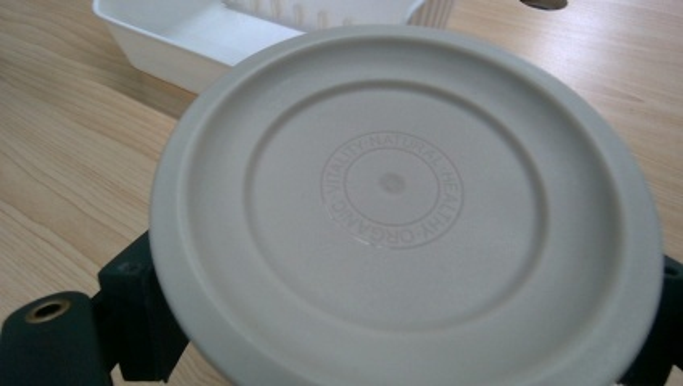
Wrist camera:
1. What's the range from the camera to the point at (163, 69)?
It's about 24.5 centimeters away.
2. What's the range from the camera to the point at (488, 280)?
It's about 6.7 centimeters away.
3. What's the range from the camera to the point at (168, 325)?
It's about 7.0 centimeters away.
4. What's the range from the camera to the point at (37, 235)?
It's about 19.1 centimeters away.
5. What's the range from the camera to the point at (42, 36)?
It's about 31.1 centimeters away.
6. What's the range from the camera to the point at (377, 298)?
It's about 6.5 centimeters away.
